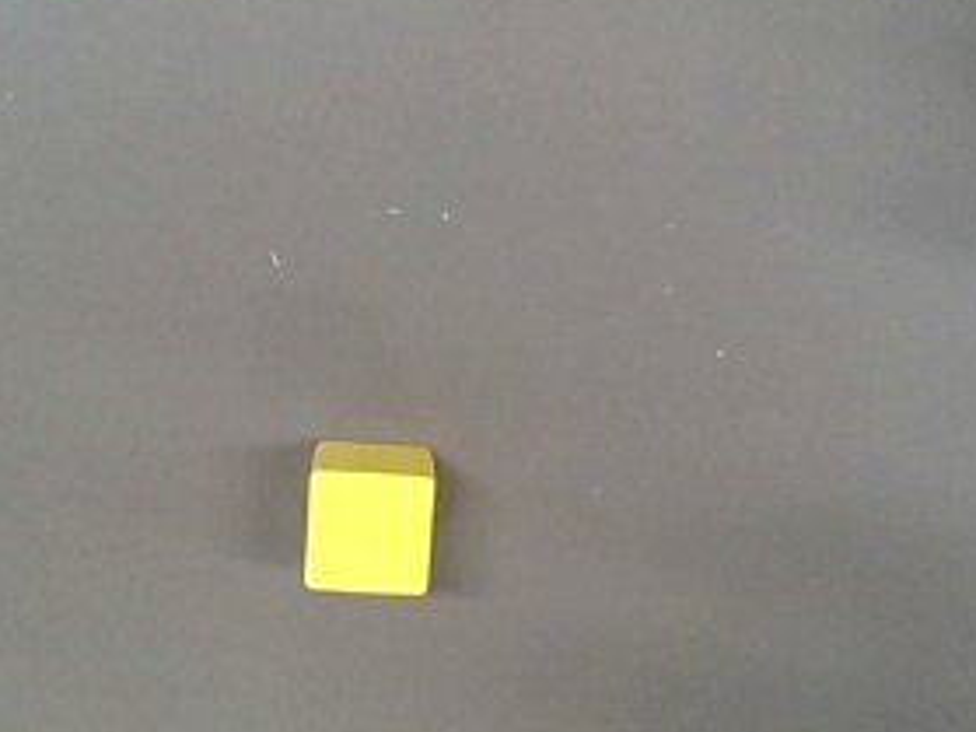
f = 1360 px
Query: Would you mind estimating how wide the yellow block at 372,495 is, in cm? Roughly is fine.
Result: 5 centimeters.
